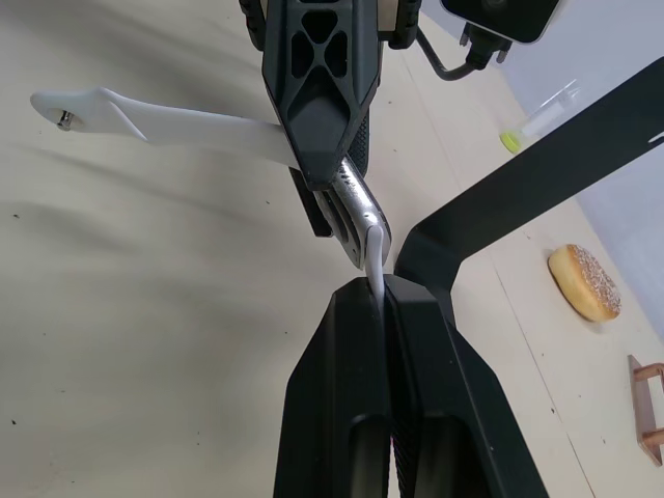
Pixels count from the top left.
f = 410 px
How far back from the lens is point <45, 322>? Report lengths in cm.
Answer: 13.2cm.
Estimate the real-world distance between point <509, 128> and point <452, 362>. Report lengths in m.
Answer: 0.684m.
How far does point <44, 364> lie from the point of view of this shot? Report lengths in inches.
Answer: 5.0in.
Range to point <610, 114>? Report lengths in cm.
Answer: 19.0cm.
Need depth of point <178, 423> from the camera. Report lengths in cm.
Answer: 14.1cm.
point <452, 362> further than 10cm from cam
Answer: No.
